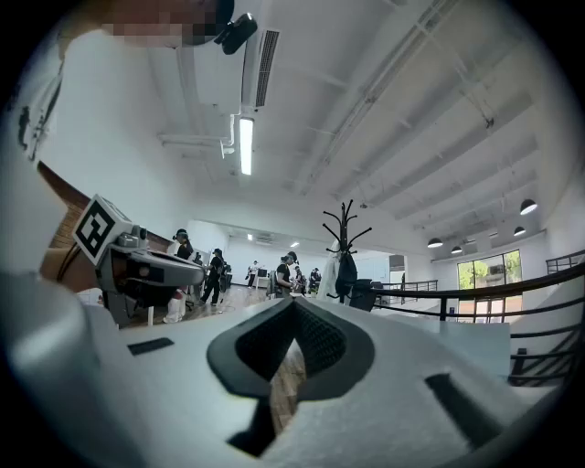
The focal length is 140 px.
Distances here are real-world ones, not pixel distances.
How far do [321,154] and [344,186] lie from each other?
136.4 centimetres

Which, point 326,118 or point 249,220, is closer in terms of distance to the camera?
point 326,118

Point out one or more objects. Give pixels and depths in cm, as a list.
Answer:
- stand (344, 240): 98.3 cm

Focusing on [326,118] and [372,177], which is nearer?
[326,118]

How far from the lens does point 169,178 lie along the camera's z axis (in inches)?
81.87

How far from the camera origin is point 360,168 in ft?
9.535

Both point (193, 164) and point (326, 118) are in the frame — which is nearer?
point (326, 118)

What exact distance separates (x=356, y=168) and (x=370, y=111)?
4.596 ft

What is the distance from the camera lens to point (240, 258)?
5090 millimetres

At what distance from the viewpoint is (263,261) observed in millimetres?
5246

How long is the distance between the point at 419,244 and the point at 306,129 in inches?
245.14

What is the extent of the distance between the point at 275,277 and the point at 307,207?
2352 mm

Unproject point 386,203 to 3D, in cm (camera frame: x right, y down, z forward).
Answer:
(305.7, -93.0, 402.1)

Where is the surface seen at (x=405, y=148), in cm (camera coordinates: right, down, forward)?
(226.4, -168.4, 208.9)

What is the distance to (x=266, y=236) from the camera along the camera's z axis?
17.614 feet

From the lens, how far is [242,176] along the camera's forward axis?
329.3cm

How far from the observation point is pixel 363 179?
3.114 meters

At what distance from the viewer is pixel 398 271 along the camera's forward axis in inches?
192.77
